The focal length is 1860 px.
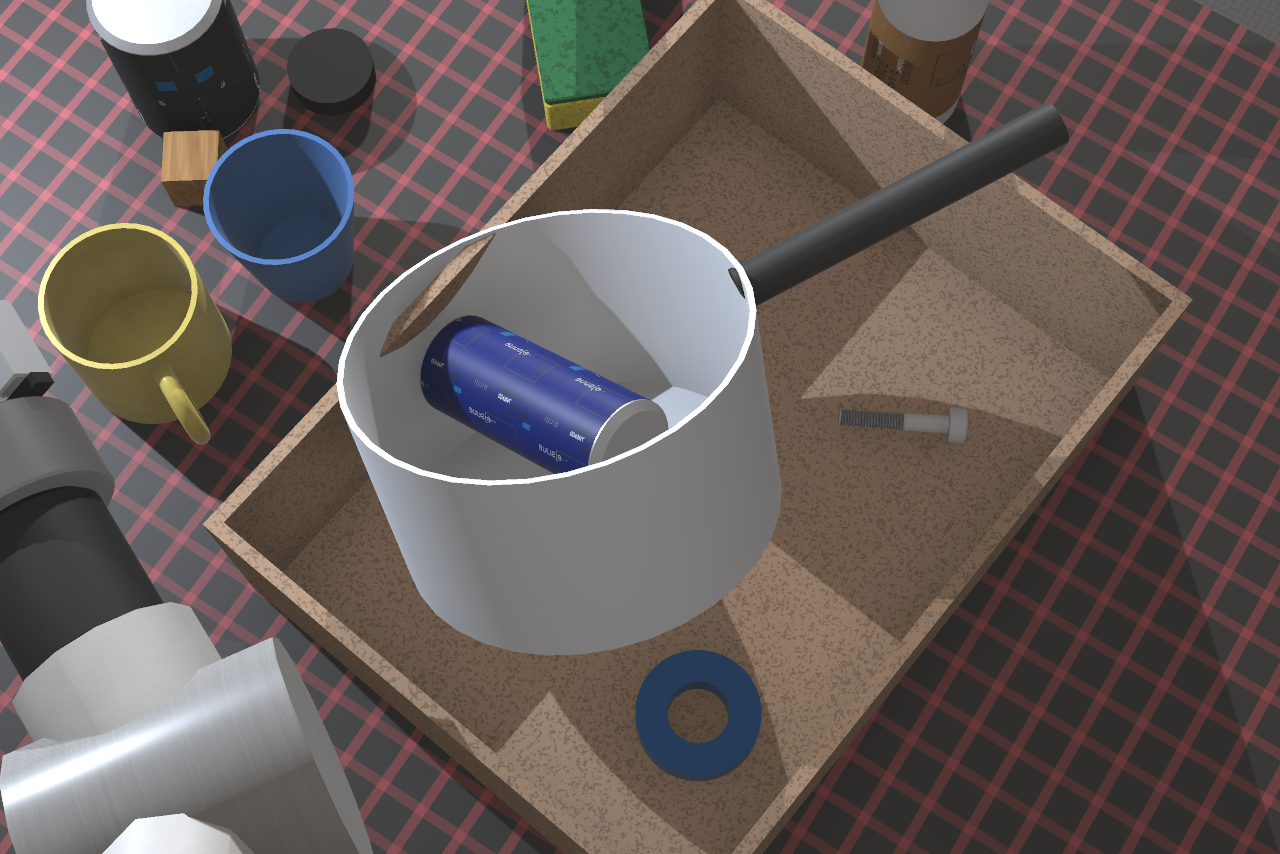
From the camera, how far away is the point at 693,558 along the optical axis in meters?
0.85

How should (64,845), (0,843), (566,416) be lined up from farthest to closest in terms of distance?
1. (0,843)
2. (566,416)
3. (64,845)

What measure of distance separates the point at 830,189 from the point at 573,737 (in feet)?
1.15

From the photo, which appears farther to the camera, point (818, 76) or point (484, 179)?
point (484, 179)

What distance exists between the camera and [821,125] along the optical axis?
40.89 inches

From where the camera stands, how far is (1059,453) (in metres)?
0.90

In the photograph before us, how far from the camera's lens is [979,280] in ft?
3.46

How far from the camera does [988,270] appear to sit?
3.402 ft

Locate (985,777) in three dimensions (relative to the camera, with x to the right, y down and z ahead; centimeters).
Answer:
(18.0, 18.3, 96.8)

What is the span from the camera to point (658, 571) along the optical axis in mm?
846

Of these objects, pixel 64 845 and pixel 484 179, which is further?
pixel 484 179

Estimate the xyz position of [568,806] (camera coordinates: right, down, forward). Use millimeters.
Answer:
(-37, 197, 962)

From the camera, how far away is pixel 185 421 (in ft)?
3.18

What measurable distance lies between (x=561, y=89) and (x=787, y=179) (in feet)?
0.46

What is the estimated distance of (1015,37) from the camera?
3.661 ft

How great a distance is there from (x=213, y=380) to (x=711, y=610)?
304 millimetres

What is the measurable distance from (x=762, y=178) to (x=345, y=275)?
24.7cm
